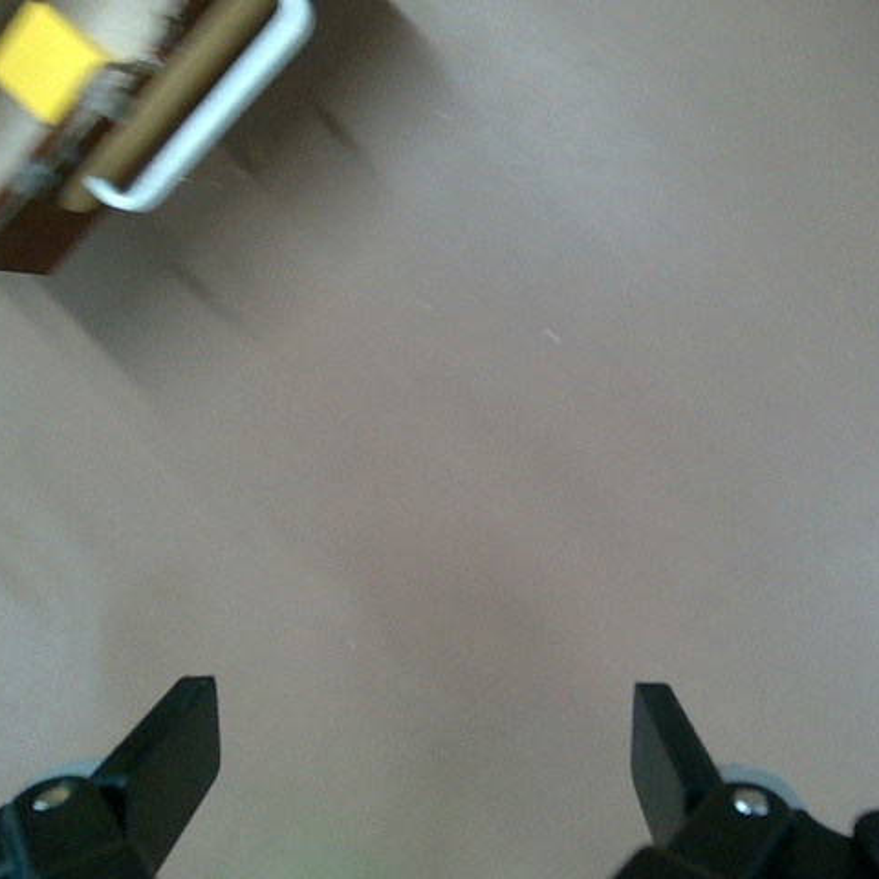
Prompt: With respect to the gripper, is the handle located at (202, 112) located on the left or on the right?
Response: left

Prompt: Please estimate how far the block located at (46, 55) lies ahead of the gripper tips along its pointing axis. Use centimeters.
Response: 26.6

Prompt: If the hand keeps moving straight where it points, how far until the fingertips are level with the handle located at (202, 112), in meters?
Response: 0.302

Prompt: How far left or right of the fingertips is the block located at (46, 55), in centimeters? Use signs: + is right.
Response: -23.1

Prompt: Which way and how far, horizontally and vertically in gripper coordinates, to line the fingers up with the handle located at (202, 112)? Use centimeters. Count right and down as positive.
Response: -15.8, -23.1

